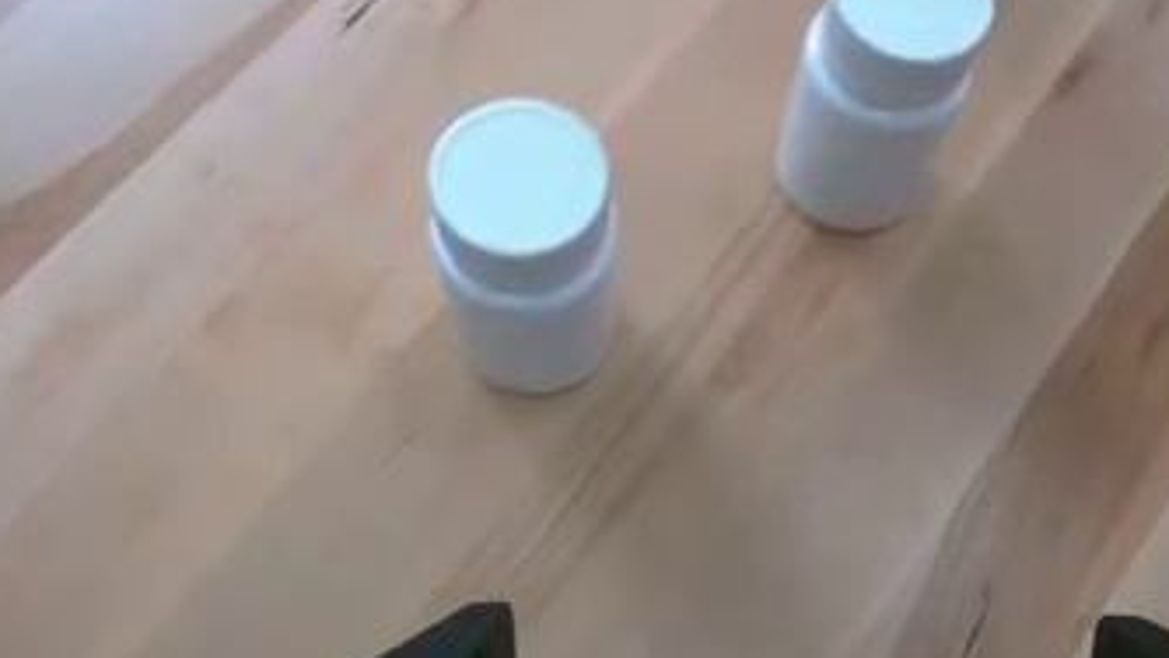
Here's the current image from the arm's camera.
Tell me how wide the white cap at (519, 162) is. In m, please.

Approx. 0.035 meters.

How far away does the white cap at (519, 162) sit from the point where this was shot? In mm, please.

Approx. 223 millimeters.

